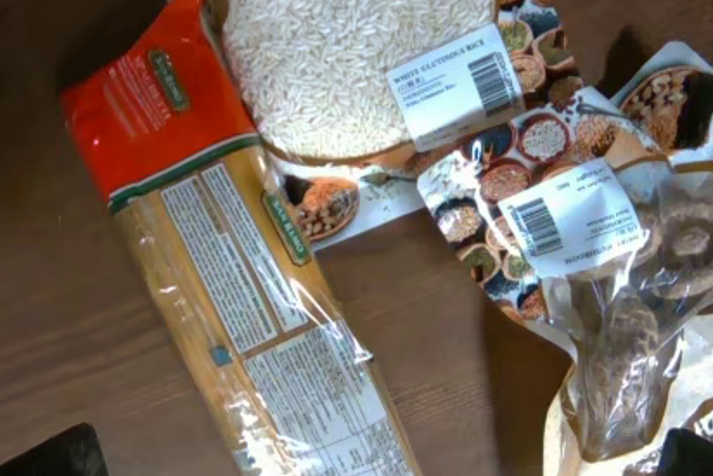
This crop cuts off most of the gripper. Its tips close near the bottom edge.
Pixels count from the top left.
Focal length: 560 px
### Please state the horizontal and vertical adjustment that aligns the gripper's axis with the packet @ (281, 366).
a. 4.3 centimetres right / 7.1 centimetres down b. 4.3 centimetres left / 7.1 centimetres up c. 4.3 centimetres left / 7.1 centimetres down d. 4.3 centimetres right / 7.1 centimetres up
c

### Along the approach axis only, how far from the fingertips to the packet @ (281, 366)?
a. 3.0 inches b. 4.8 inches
b

